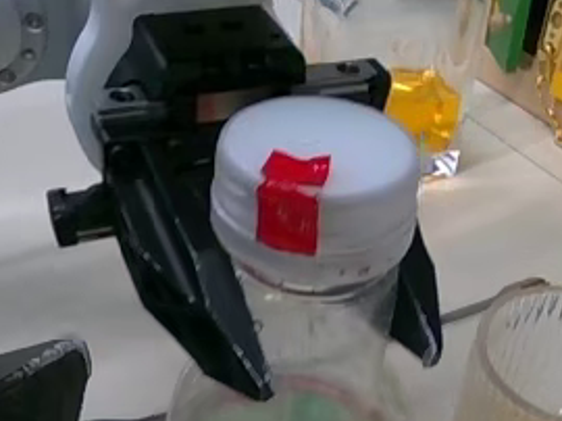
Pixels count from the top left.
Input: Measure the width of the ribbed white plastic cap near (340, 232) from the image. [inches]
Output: 1.4 in.
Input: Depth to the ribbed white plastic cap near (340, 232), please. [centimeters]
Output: 14.0 cm.
